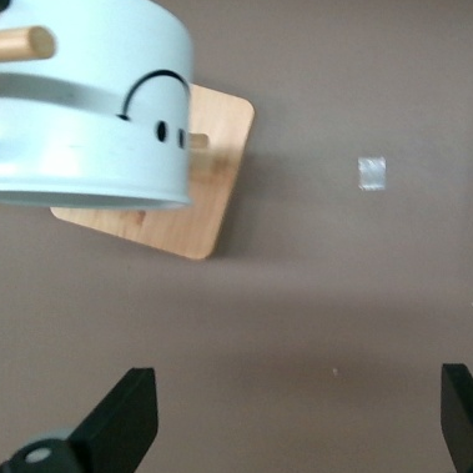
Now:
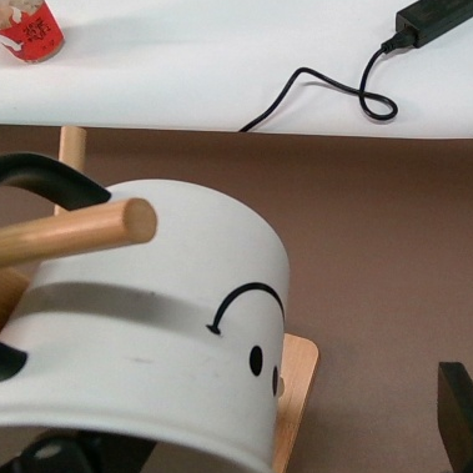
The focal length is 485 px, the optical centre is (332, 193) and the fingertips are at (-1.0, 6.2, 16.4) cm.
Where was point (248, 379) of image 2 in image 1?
[157, 146]
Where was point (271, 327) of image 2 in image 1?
[175, 103]
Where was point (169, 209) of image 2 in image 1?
[74, 11]
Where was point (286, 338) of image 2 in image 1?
[225, 99]
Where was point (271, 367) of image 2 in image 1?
[177, 134]
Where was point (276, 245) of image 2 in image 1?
[177, 31]
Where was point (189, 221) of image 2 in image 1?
[90, 19]
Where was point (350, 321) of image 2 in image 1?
[282, 83]
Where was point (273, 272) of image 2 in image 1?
[175, 57]
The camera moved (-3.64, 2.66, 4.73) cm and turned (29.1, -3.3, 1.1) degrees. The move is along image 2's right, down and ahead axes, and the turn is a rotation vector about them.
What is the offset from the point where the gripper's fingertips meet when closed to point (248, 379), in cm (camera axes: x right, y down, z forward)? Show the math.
Match in image 1: (157, 146)
Lens distortion: small
Without the rotation = (157, 146) rotated by (-29.1, 3.3, -1.1) degrees = (176, 406)
Parallax in x = 176 − 248 = -72 px
Pixels from centre = 176 − 332 = -156 px
Depth = (focal length × move right − pixels from centre × move ahead) ÷ parallax = (485 × (-3.64) − (-156) × 4.73) ÷ (-72) = (-1765.4 − (-737.88)) ÷ (-72) = -1027.52 ÷ (-72) = 14.3 cm
Right of the camera = (x − centre x) × depth ÷ focal length = (248 − 332) × 14.3 ÷ 485 = -2.5 cm
Down from the camera = (y − centre y) × depth ÷ focal length = (379 − 193) × 14.3 ÷ 485 = 5.5 cm
Offset = (right, down, depth) − fingertips = (-2.5, 5.5, 14.3) − (-1.0, 6.2, 16.4) = (-1.5, -0.7, -2.1) cm
If I closed now, would that point be between the fingertips? yes
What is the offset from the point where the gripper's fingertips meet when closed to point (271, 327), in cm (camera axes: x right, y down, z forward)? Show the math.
Match in image 1: (175, 103)
Lens distortion: small
Without the rotation = (175, 103) rotated by (-29.1, 3.3, -1.1) degrees = (201, 358)
Parallax in x = 201 − 271 = -70 px
Pixels from centre = 201 − 332 = -131 px
Depth = (focal length × move right − pixels from centre × move ahead) ÷ parallax = (485 × (-3.64) − (-131) × 4.73) ÷ (-70) = (-1765.4 − (-619.63)) ÷ (-70) = -1145.77 ÷ (-70) = 16.4 cm
Right of the camera = (x − centre x) × depth ÷ focal length = (271 − 332) × 16.4 ÷ 485 = -2.1 cm
Down from the camera = (y − centre y) × depth ÷ focal length = (327 − 193) × 16.4 ÷ 485 = 4.5 cm
Offset = (right, down, depth) − fingertips = (-2.1, 4.5, 16.4) − (-1.0, 6.2, 16.4) = (-1.1, -1.7, 0.0) cm
If I closed now, would that point be between the fingertips? maybe
